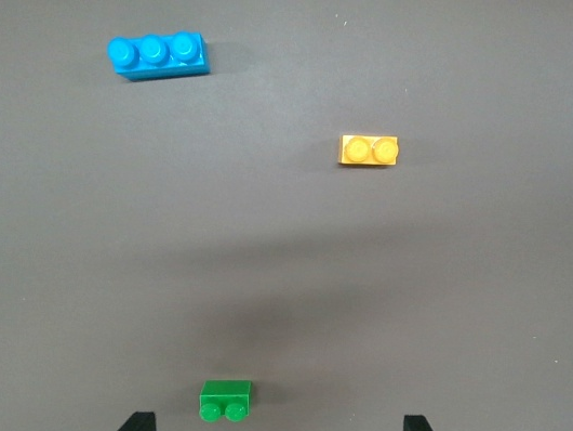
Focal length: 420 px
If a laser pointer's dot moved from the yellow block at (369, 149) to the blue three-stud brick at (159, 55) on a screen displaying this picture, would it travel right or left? left
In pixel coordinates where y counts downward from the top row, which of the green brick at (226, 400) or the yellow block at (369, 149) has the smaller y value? the yellow block
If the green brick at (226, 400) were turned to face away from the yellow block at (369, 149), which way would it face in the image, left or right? left
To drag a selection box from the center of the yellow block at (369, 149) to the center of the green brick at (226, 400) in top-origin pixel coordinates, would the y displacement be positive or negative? positive
